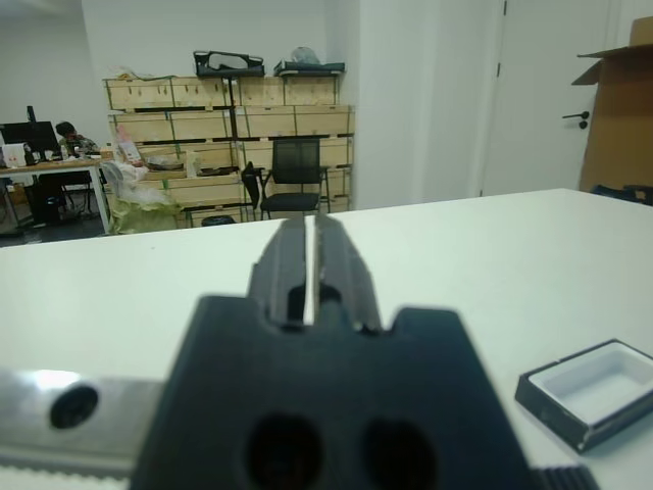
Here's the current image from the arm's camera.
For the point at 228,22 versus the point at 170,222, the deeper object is the point at 228,22.
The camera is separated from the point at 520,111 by 2.60 meters.
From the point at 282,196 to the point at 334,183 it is 0.69 meters.
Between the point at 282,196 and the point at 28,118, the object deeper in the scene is the point at 28,118.
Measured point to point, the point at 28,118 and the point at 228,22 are 2.47 meters apart.
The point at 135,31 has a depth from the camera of 2.86 meters.
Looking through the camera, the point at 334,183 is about 2.99 meters away.
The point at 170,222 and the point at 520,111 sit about 3.10 meters from each other.
